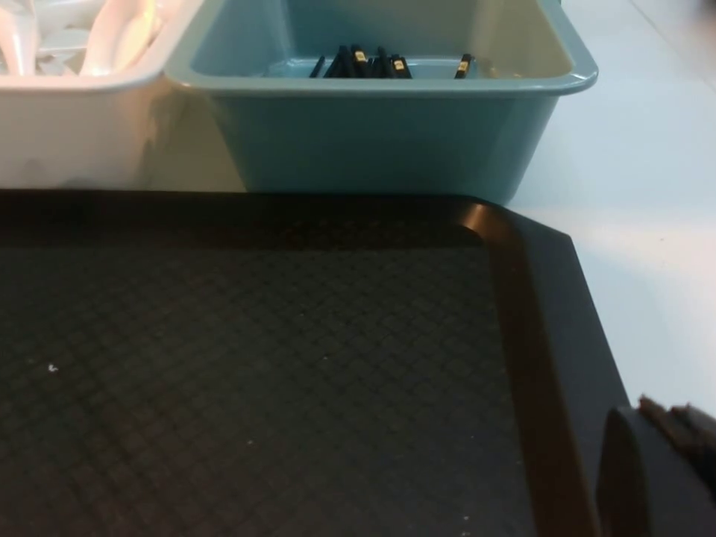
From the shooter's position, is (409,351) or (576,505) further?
(409,351)

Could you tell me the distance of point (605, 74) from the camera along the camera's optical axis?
1.891 feet

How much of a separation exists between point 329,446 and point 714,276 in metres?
0.238

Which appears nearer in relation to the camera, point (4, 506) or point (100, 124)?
point (4, 506)

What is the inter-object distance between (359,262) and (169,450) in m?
0.145

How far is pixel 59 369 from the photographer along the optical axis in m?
0.327

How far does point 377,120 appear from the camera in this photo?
37.3cm

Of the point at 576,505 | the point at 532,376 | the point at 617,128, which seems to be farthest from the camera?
the point at 617,128

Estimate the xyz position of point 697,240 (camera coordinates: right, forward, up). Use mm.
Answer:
(203, 392, 17)

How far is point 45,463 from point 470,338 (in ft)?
0.632

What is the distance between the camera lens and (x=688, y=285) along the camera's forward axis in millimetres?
363

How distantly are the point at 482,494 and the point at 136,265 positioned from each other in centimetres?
22.9

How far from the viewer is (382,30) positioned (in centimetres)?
60.8

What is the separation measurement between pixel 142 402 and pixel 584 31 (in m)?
0.550

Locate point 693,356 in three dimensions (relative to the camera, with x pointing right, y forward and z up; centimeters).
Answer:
(16.5, 32.3, -4.4)

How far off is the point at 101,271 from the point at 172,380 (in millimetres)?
98

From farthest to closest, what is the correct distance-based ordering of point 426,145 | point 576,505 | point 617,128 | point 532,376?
point 617,128
point 426,145
point 532,376
point 576,505

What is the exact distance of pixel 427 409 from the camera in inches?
11.70

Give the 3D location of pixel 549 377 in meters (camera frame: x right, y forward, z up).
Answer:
(0.083, 0.288, -0.047)

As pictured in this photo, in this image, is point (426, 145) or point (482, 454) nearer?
point (482, 454)

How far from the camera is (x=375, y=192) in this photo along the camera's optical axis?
0.421m

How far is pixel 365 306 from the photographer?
0.352 metres

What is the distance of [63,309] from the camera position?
360 mm
